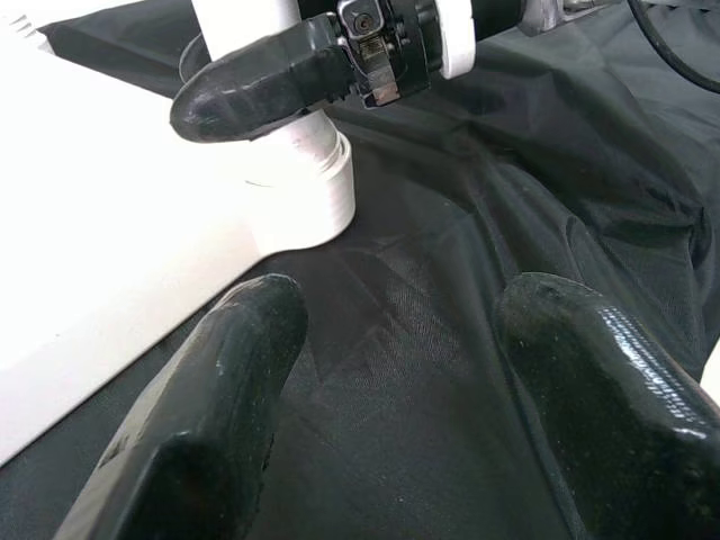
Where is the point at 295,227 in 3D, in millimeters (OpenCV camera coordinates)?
(-33, -20, 221)

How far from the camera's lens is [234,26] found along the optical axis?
16.4 centimetres

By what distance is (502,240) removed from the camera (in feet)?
0.746

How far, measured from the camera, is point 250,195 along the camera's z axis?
20.5 cm

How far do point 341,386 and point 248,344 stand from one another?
122 millimetres

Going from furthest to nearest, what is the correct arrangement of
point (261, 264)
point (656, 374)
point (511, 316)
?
1. point (261, 264)
2. point (511, 316)
3. point (656, 374)

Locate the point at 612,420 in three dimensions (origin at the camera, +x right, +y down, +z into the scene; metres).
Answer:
(0.035, 0.021, 0.063)

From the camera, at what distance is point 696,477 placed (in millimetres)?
52

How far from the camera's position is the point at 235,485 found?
6.3cm

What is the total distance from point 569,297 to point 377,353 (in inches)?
4.91

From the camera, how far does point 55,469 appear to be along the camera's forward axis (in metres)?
0.161

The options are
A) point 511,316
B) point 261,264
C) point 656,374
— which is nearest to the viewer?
point 656,374

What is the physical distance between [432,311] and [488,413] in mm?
51

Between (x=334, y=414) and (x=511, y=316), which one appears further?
(x=334, y=414)

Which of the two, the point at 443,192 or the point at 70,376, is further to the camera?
the point at 443,192

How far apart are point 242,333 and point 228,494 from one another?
23 mm

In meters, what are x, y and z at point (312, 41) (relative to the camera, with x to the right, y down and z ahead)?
(-0.017, -0.076, 0.152)

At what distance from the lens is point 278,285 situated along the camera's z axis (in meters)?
0.094

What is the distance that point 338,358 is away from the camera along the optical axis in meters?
0.197

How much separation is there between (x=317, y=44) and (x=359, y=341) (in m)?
0.119

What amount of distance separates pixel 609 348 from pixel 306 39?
0.441ft

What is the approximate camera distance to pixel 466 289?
0.209m

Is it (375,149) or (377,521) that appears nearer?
(377,521)
